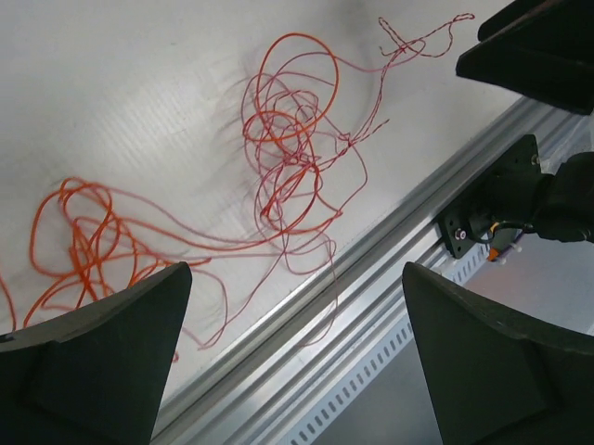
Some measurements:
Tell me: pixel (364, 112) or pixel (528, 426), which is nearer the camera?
Pixel (528, 426).
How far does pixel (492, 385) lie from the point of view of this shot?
7.9 cm.
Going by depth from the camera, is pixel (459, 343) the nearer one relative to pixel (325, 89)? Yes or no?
Yes.
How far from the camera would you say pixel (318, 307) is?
36.8 cm.
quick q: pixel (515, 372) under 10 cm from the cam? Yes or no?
Yes.
